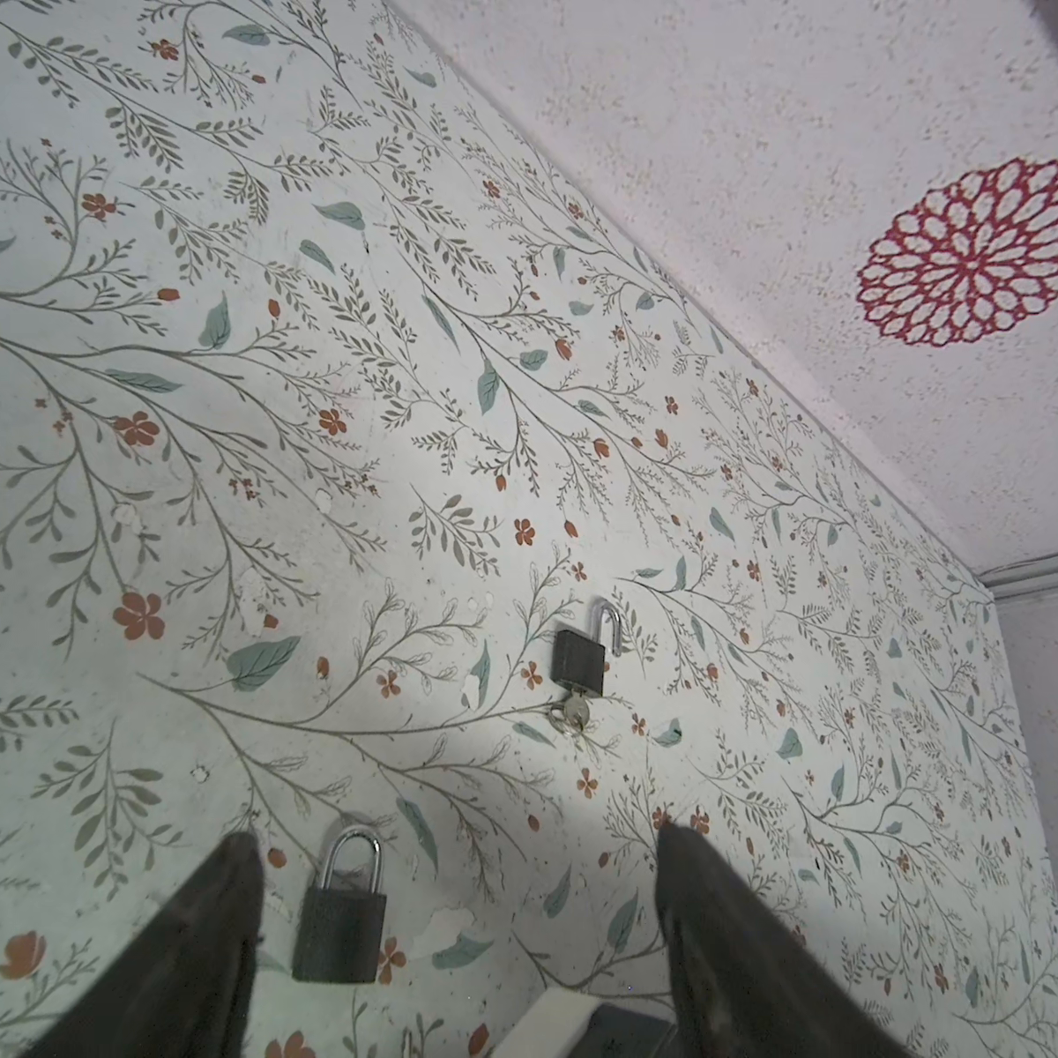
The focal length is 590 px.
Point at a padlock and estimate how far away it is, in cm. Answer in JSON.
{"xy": [338, 942], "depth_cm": 22.6}
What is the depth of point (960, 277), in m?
0.541
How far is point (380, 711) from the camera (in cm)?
27.4
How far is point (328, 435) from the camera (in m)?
0.304
